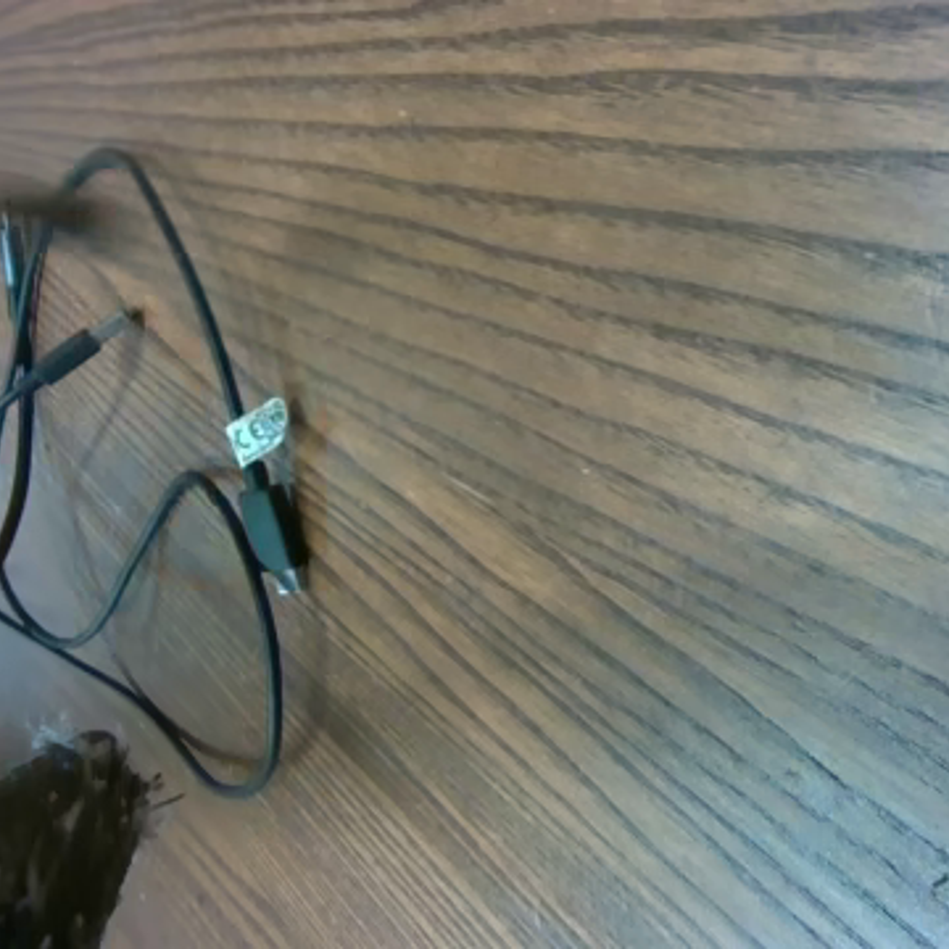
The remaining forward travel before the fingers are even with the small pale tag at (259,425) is 116 millimeters.
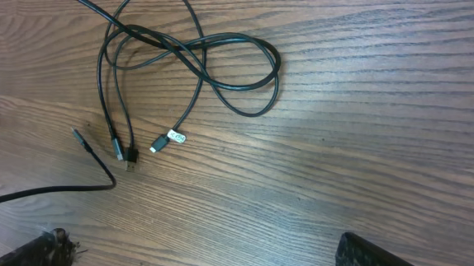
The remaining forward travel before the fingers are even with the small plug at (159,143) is 218 millimeters.
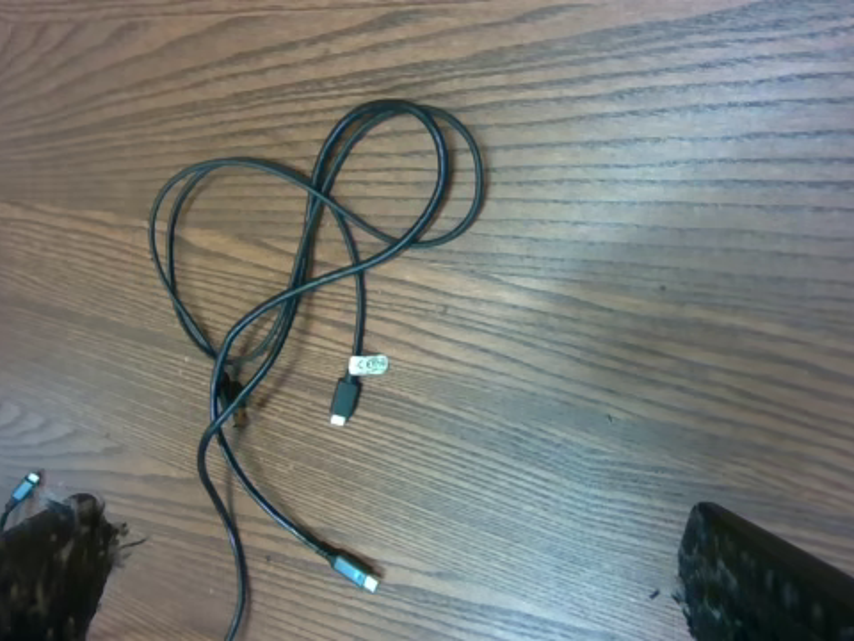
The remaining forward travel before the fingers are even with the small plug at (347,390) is 198 millimeters.
